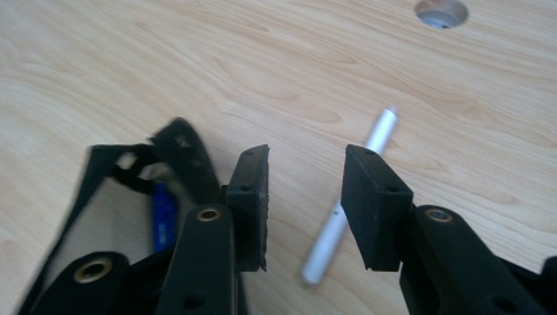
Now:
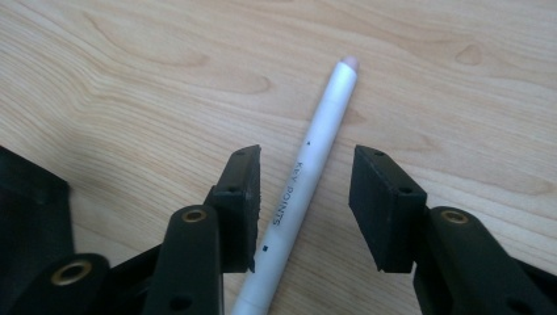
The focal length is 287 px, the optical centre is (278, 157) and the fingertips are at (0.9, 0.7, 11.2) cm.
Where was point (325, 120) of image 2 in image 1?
[374, 143]
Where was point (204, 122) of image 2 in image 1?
[296, 138]
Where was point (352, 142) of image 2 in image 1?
[391, 159]
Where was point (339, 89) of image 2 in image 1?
[384, 125]
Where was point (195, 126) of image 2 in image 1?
[290, 139]
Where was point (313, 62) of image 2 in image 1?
[368, 106]
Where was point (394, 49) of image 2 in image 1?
[422, 103]
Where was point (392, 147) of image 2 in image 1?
[415, 165]
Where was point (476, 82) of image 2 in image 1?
[474, 130]
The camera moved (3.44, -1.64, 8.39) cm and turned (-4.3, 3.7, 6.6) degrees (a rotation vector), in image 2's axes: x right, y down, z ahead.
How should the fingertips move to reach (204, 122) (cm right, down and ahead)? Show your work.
Same point in image 1: (296, 138)
Lens distortion: small
With the camera's turn undone = (296, 138) rotated by (4.3, -3.7, -6.6) degrees = (274, 115)
Shift in x = 274 − 204 = 70 px
Pixels from centre = 274 − 278 = -4 px
Depth = (focal length × move right − pixels from centre × move ahead) / shift = (287 × 3.44 − (-4) × 8.39) / 70 = (987.28 − (-33.56)) / 70 = 1020.84 / 70 = 14.6 cm
Right of the camera = (x − centre x) × depth / focal length = (204 − 278) × 14.6 / 287 = -3.8 cm
Down from the camera = (y − centre y) × depth / focal length = (122 − 157) × 14.6 / 287 = -1.8 cm
From the fingertips = (right, down, depth) − fingertips = (-3.8, -1.8, 14.6) − (0.9, 0.7, 11.2) = (-4.7, -2.5, 3.4) cm
Would the fingertips close on that exact spot? no
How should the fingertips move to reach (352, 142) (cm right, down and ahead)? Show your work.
Same point in image 1: (391, 159)
Lens distortion: small
With the camera's turn undone = (391, 159) rotated by (4.3, -3.7, -6.6) degrees = (369, 126)
Shift in x = 369 − 352 = 17 px
Pixels from centre = 369 − 278 = 91 px
Depth = (focal length × move right − pixels from centre × move ahead) / shift = (287 × 3.44 − 91 × 8.39) / 17 = (987.28 − 763.49) / 17 = 223.79 / 17 = 13.2 cm
Right of the camera = (x − centre x) × depth / focal length = (352 − 278) × 13.2 / 287 = 3.4 cm
Down from the camera = (y − centre y) × depth / focal length = (142 − 157) × 13.2 / 287 = -0.7 cm
From the fingertips = (right, down, depth) − fingertips = (3.4, -0.7, 13.2) − (0.9, 0.7, 11.2) = (2.5, -1.4, 2.0) cm
Would the fingertips close on that exact spot? no
